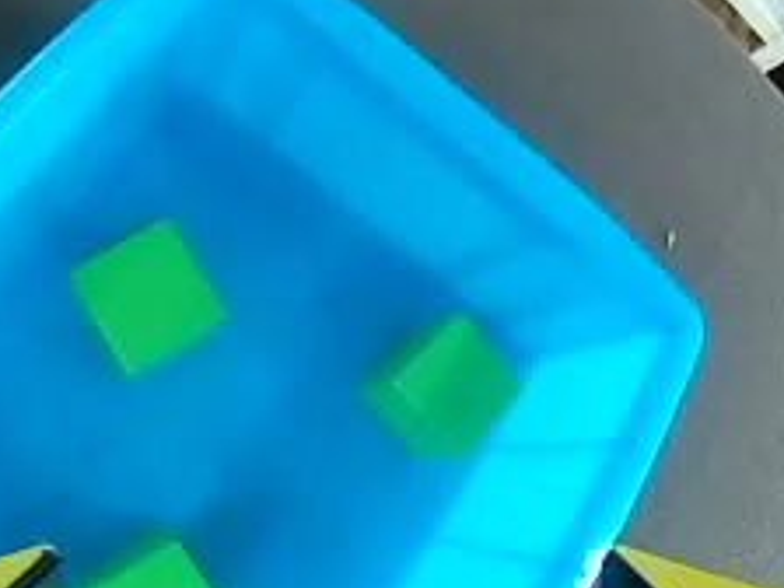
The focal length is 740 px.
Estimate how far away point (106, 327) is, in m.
0.169
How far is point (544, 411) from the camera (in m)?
0.209
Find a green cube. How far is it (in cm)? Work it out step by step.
Pixel: (145, 292)
Edges: (119, 246), (180, 353)
Size in pixels = √((180 − 119)² + (353 − 246)²) = 123 px
Physical size ≈ 3.0 cm
Distance from the camera = focal length × physical size ÷ size in pixels = 740 × 3.0 ÷ 123 = 18.0 cm
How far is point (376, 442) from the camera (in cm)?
21.4
